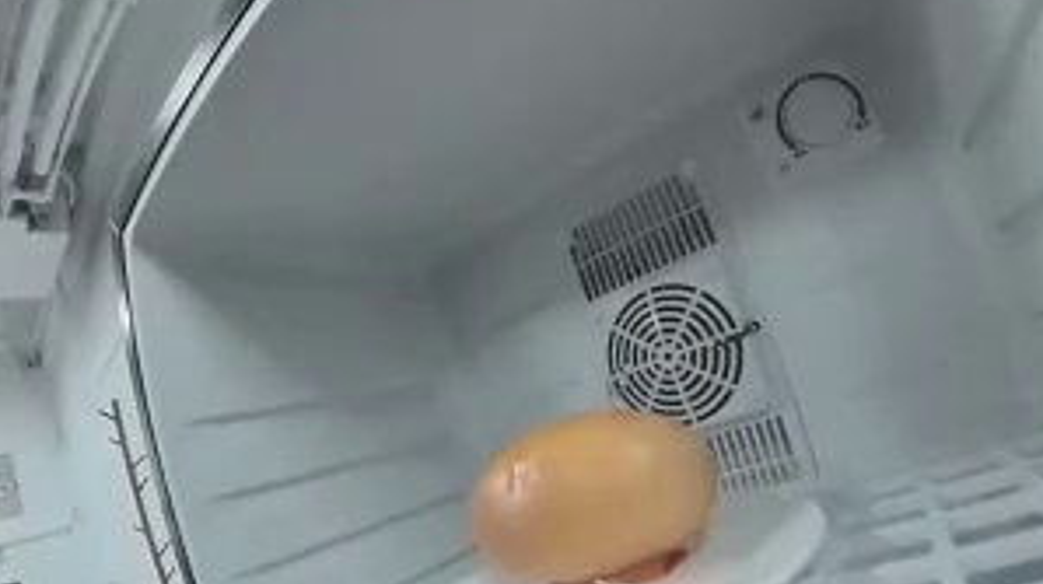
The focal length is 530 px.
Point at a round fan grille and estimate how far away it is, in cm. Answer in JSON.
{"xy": [673, 344], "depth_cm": 29.4}
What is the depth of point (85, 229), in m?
2.076
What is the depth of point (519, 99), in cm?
24.0
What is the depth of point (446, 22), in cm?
17.9
